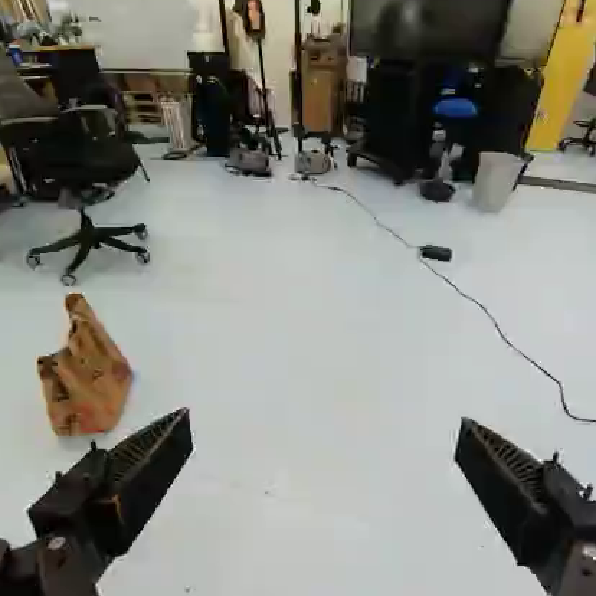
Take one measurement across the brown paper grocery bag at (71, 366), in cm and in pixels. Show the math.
Real size ~ 30.2 cm
Edge pixels: (37, 374), (123, 355)
Size in pixels = sqrt((123 - 37)**2 + (374 - 355)**2) = 88 px
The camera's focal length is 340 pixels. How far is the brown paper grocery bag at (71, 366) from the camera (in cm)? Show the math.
Distance from the camera = focal length * real size / size in pixels = 340 * 30.2 / 88 = 116.7 cm
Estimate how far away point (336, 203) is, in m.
2.892
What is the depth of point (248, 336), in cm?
156.8
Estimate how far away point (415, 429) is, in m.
1.188
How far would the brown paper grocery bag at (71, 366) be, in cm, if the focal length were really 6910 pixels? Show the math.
Distance from the camera = focal length * real size / size in pixels = 6910 * 30.2 / 88 = 2371.4 cm
